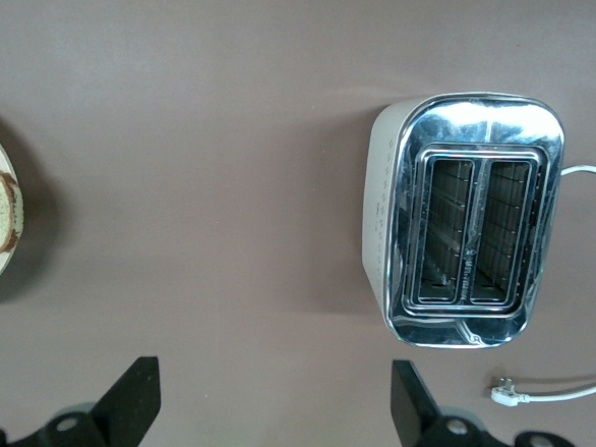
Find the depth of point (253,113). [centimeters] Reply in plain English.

Approximately 51.1 cm.

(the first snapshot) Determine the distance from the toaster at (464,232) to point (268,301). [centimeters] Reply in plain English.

Estimated: 30.7 cm.

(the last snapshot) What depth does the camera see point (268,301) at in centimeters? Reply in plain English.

Around 57.8 cm.

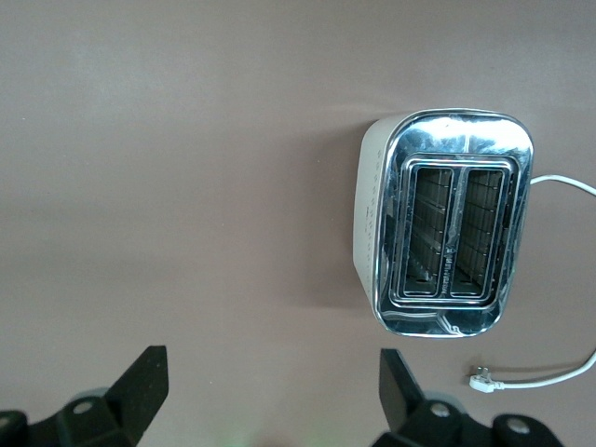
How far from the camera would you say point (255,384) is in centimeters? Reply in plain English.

I'd say 62.7 cm.

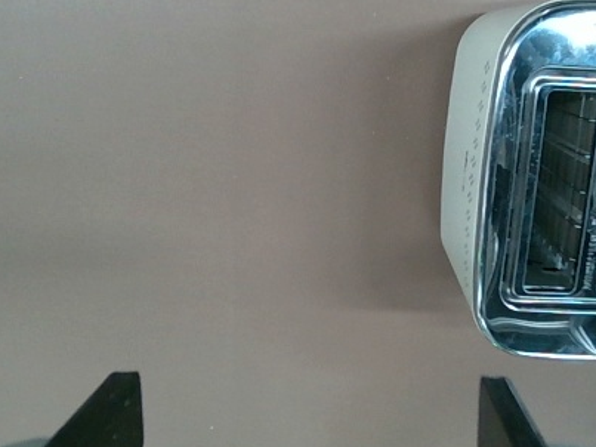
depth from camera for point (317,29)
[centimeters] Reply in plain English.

About 51.1 cm from the camera.

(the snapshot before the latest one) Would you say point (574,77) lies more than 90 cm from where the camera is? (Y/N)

N.

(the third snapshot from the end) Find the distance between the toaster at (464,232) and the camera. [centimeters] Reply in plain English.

37.4 cm.

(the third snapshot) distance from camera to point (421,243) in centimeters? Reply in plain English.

56.8 cm or so.

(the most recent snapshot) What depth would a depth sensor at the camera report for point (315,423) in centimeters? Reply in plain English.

About 64.5 cm.

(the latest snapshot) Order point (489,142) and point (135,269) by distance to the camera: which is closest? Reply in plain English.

That would be point (489,142).

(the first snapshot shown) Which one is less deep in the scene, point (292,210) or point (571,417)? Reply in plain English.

It looks like point (292,210) is nearer.

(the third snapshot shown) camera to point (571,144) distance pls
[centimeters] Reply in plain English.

The depth is 38.4 cm.

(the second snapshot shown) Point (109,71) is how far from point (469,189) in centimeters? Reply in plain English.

Straight line: 50.4 cm.

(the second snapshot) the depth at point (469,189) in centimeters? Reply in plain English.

Its depth is about 42.3 cm.

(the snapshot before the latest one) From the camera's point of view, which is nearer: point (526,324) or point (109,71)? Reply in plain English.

Point (109,71) is closer to the camera.

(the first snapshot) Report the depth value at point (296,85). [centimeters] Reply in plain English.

Looks like 50.1 cm.

